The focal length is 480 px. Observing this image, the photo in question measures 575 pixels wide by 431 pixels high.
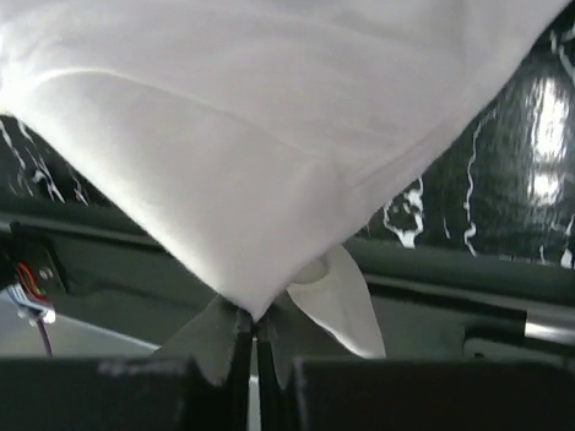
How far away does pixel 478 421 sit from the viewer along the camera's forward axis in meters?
0.032

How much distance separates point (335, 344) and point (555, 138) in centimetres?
20.1

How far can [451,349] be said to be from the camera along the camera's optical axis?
0.325 m

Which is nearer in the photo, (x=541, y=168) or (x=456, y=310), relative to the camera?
(x=541, y=168)

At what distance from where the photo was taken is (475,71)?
23.3 cm

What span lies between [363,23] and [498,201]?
0.386 ft

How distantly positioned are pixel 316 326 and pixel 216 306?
23 millimetres

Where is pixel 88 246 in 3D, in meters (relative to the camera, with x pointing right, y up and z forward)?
(-0.198, -0.031, 0.467)

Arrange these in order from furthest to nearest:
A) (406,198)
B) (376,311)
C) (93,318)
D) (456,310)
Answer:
(93,318) → (376,311) → (456,310) → (406,198)

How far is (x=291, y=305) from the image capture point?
4.07 inches

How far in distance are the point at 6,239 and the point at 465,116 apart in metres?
0.509

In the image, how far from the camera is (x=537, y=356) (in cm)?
28.8

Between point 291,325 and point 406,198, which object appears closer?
point 291,325

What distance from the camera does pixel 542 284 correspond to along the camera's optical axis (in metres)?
0.281

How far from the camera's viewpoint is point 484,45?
0.226m

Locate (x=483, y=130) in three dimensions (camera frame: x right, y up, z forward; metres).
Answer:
(0.099, 0.043, 0.248)

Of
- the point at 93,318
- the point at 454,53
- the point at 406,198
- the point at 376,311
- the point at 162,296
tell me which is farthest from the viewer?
the point at 93,318

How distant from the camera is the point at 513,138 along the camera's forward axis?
9.59 inches

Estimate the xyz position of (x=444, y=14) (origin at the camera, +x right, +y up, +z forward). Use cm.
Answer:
(7.3, 9.4, 22.6)

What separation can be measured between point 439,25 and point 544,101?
0.061m

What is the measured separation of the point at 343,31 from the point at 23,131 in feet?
1.078

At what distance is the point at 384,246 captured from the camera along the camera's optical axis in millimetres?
312

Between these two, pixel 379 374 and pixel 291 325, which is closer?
pixel 379 374
